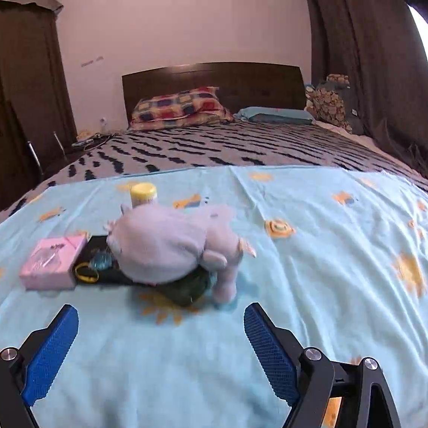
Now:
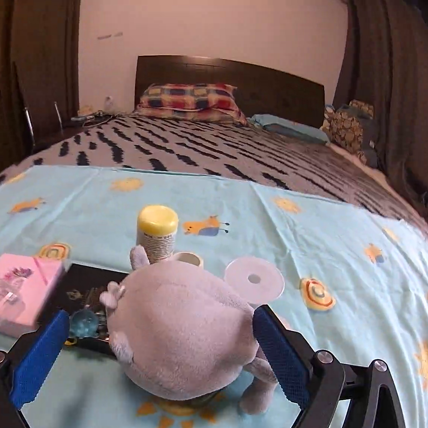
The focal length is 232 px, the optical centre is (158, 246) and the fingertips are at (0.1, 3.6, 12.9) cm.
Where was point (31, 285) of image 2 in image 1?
[65, 251]
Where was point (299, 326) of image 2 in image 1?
[263, 249]
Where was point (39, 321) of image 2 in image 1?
[72, 269]
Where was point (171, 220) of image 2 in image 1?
[150, 189]
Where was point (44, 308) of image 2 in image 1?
[75, 262]
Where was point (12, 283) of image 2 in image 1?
[51, 252]
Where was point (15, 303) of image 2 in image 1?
[55, 262]
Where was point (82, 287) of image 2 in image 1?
[100, 245]
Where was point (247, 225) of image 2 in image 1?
[223, 195]
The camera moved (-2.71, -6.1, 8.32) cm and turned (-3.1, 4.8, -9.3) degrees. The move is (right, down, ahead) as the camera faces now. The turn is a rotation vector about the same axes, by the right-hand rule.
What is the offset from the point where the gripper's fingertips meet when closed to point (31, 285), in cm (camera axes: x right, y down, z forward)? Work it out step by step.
Same point in image 1: (65, 251)
Lens distortion: too large to triangulate
Estimated depth ≈ 17.1 cm
Right of the camera ≈ -10.6 cm
Down from the camera ≈ 3.3 cm
From the fingertips = (right, down, depth) − fingertips = (-10.6, 3.3, 17.1) − (0.1, 3.6, 12.9) = (-10.7, -0.3, 4.2) cm
If I closed now, would that point be between the fingertips? no
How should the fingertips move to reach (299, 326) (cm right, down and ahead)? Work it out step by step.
Same point in image 1: (263, 249)
Lens distortion: too large to triangulate
Estimated depth ≈ 16.4 cm
Right of the camera ≈ 12.1 cm
Down from the camera ≈ 6.9 cm
From the fingertips = (right, down, depth) − fingertips = (12.1, 6.9, 16.4) − (0.1, 3.6, 12.9) = (12.0, 3.3, 3.5) cm
If I closed now, would that point be between the fingertips? no
